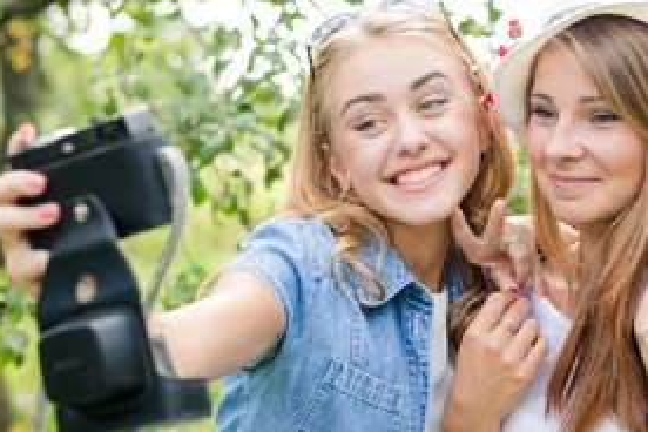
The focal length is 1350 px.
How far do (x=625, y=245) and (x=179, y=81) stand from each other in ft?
4.01

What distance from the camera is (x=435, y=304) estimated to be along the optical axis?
2285mm

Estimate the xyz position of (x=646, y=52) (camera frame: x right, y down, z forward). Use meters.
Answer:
(0.49, -0.25, 2.03)

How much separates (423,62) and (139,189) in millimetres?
855

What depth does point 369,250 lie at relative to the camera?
2.13 m

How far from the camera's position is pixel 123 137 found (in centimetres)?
145

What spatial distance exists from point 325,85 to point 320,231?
29 centimetres

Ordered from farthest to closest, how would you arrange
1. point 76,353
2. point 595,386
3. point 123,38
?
point 123,38
point 595,386
point 76,353

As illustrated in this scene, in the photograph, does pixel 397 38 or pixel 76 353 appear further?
pixel 397 38

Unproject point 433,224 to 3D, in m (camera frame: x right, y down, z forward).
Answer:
(0.18, 0.01, 2.27)

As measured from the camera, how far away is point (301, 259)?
1.99m

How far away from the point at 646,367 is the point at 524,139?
1.58 feet

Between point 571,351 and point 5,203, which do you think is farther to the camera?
point 571,351

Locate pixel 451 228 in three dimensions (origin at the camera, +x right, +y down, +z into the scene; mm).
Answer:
(224, 23, 2348)

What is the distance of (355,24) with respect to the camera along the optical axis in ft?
7.39

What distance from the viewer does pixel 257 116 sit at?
9.41 ft

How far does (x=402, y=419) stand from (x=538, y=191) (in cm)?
44

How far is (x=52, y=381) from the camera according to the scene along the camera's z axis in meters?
1.42

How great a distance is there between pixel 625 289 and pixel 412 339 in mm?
351

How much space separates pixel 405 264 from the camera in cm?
222

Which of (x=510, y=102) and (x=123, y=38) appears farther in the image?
(x=123, y=38)

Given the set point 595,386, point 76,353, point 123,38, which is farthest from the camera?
point 123,38

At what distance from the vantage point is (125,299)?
4.67 feet
